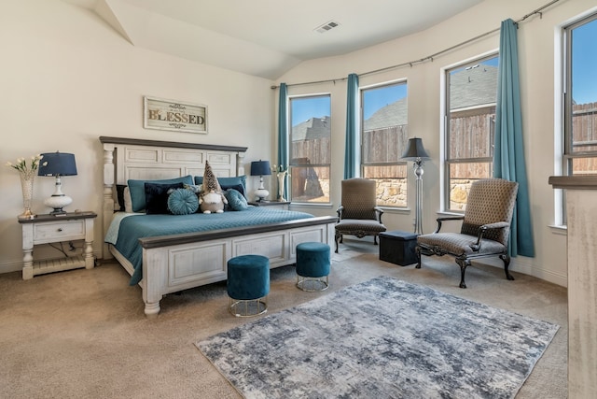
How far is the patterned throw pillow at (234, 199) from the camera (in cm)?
418.4
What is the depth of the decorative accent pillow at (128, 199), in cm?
407.8
